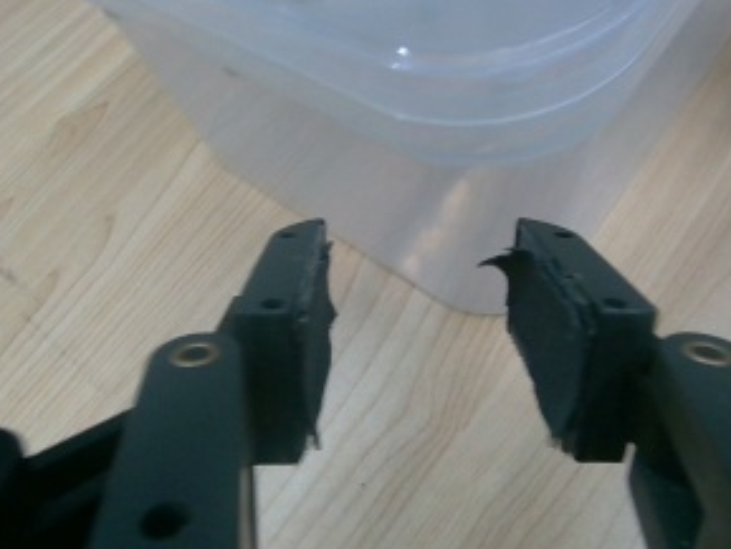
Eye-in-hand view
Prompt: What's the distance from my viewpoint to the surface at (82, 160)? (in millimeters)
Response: roughly 272 mm

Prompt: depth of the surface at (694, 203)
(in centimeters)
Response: roughly 19.0 cm

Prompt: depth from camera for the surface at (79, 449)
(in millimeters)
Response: roughly 70 mm

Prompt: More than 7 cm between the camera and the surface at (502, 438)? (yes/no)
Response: yes

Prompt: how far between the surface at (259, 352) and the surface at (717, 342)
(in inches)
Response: roughly 2.5 in

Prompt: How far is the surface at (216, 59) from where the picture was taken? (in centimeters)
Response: roughly 14.3 cm

